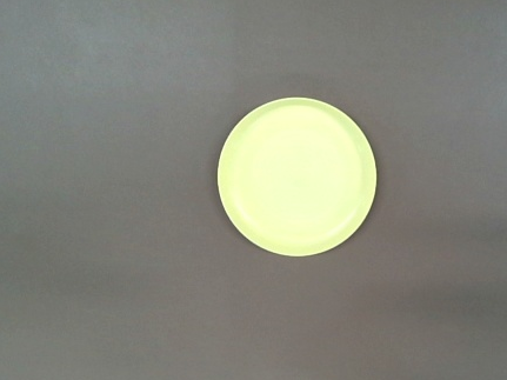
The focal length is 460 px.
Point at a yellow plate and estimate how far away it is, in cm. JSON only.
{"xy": [295, 178], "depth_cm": 54.0}
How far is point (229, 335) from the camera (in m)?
0.600
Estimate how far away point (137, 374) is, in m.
0.620
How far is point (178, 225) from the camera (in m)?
0.561
